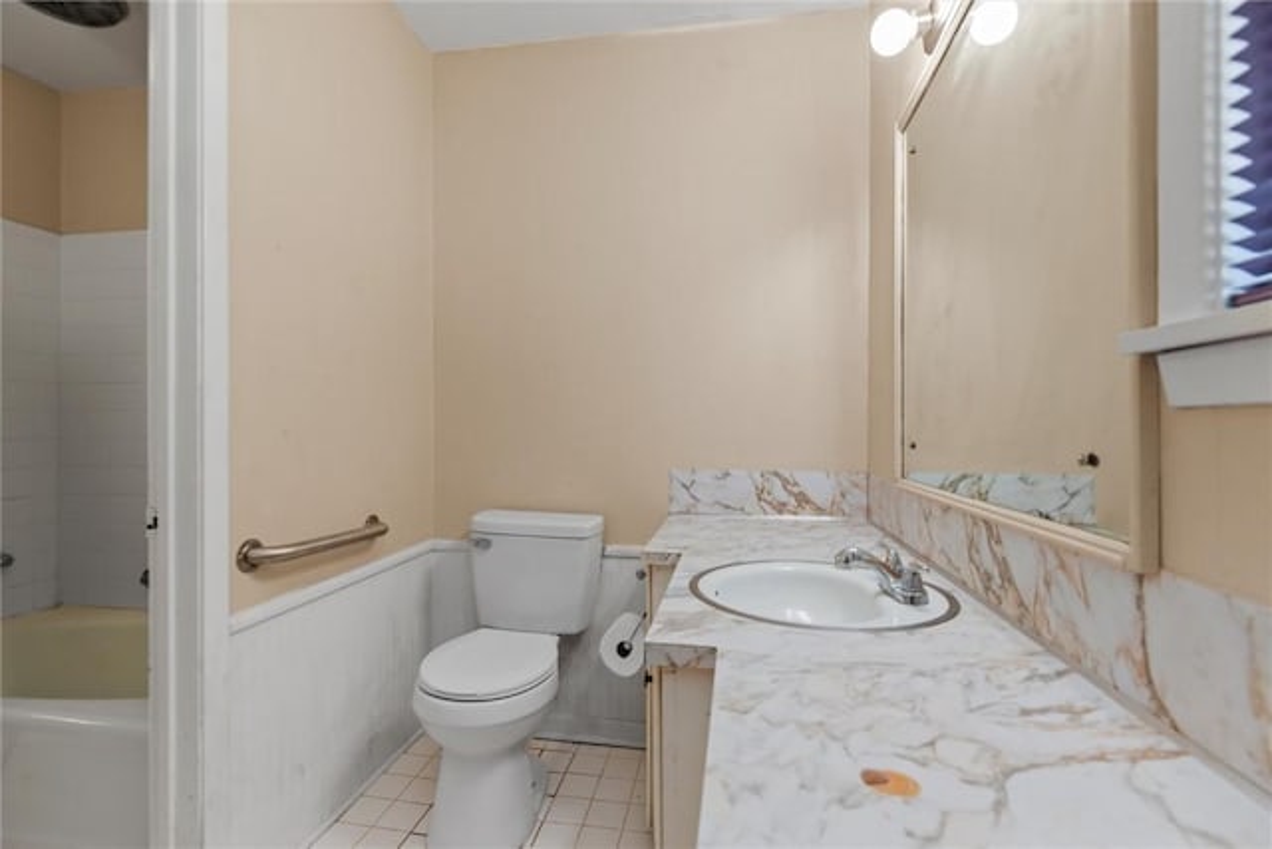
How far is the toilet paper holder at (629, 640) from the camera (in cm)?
176.8
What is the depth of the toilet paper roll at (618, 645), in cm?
176.4
